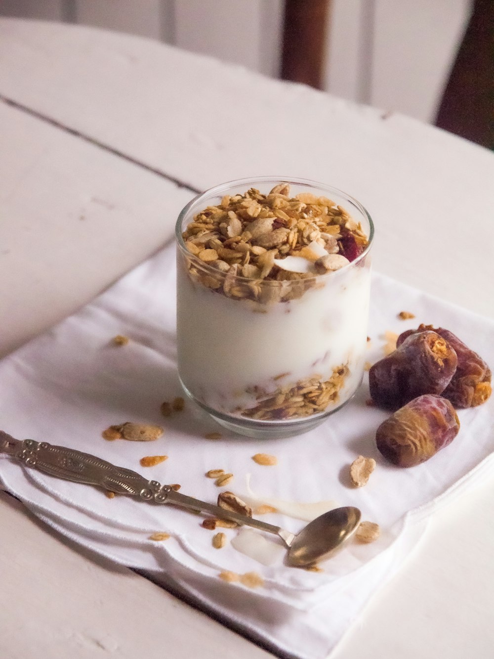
depth reading for the coconut flake near (x=290, y=505)	443 millimeters
the wrinkled brown date near (x=412, y=370) distance from viewpoint	475 millimeters
the glass rim range from camera	504 millimeters
Euclidean the glass rim near (x=276, y=182)–the glass tumbler near (x=272, y=305)	90 millimeters
range to the spoon bowl	425 millimeters
